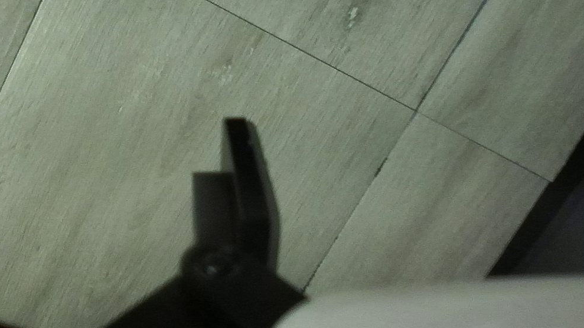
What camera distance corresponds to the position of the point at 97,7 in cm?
42.7

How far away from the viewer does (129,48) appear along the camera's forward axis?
1.461 feet

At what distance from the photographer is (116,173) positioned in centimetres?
47.7

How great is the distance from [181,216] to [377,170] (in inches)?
6.64

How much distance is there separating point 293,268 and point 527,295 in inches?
18.94

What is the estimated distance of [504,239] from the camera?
2.068 feet

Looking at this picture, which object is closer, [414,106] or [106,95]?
[106,95]

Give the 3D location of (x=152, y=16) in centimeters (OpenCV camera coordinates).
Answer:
(-9.9, -10.5, 44.2)

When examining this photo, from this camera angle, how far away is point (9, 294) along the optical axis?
19.04 inches

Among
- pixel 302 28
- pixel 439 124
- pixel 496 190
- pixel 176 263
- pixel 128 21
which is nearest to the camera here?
pixel 128 21

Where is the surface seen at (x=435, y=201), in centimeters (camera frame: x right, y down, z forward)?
(12.1, 3.2, 58.7)

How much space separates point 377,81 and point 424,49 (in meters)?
0.045

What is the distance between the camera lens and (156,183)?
0.492 m

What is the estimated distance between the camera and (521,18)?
546mm

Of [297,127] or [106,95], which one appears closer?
[106,95]

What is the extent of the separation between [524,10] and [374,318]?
0.511 meters

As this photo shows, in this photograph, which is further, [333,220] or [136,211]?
[333,220]

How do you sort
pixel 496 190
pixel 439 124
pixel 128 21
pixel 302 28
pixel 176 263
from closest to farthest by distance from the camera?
1. pixel 128 21
2. pixel 302 28
3. pixel 176 263
4. pixel 439 124
5. pixel 496 190

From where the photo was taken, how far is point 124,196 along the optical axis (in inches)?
19.13

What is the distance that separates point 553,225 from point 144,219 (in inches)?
16.40

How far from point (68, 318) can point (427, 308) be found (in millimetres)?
481

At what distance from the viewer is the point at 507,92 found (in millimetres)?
569

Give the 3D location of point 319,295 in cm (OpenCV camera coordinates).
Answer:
(2.2, 11.6, 58.4)
